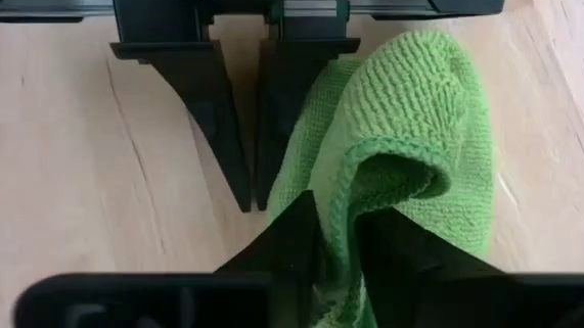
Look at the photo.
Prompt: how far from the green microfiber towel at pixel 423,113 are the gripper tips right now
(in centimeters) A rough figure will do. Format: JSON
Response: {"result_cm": 4}

